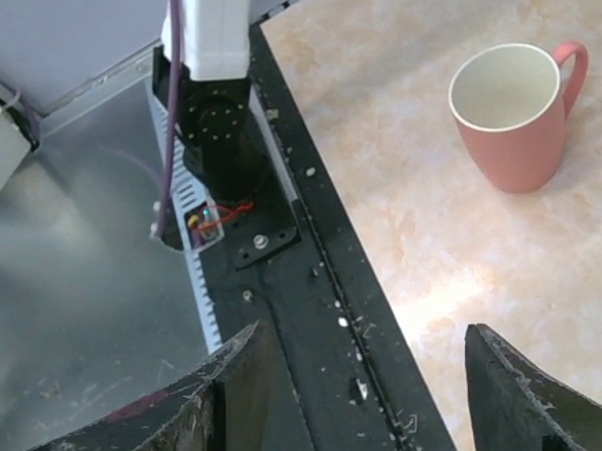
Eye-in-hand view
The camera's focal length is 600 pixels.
whats the distance gripper tips -> the mug at 511,101
(Unit: inches) 15.0 in
